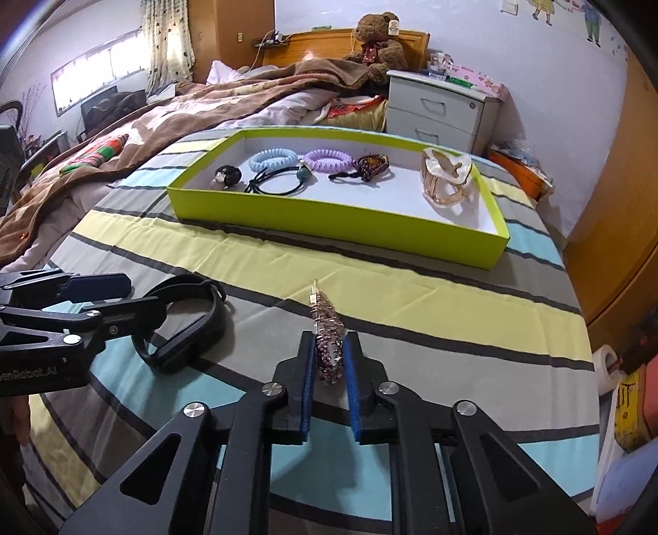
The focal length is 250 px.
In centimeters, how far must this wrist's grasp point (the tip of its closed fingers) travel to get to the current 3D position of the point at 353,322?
2.0

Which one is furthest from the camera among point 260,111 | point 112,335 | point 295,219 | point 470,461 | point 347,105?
point 347,105

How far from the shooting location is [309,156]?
26.0 cm

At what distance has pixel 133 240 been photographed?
0.187 metres

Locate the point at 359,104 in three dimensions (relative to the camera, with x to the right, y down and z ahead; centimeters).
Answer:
(13.2, -70.5, 85.8)

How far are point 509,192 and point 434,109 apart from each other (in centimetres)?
72.8

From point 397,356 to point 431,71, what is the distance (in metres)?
1.203

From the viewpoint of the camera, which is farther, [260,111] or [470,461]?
[260,111]

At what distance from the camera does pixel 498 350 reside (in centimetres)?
12.4

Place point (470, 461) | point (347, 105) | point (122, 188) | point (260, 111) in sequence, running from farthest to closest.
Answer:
point (347, 105) > point (260, 111) > point (122, 188) > point (470, 461)

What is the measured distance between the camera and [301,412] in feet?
0.229

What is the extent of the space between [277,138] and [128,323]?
263 millimetres

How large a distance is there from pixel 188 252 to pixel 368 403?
0.170m

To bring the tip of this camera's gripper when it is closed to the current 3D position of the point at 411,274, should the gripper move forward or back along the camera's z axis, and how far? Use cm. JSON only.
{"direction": "forward", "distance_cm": 3.3}

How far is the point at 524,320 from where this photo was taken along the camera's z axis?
136 mm

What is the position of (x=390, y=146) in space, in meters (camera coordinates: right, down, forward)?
(0.072, -0.147, 0.253)

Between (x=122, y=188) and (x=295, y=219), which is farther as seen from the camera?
(x=122, y=188)

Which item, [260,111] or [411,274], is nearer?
[411,274]

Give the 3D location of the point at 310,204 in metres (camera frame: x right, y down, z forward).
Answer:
(-0.011, -0.047, 0.161)

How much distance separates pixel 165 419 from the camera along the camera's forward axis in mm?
98

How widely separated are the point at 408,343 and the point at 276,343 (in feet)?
0.239

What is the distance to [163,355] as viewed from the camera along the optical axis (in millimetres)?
107

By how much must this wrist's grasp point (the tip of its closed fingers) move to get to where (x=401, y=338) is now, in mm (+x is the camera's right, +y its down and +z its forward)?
(40, -2, 4)

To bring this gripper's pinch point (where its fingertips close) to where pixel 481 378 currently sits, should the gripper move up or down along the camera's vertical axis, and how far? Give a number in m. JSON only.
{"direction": "down", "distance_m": 0.021}

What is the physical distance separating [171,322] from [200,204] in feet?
0.323

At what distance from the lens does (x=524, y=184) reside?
0.808 meters

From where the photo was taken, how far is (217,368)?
12.0cm
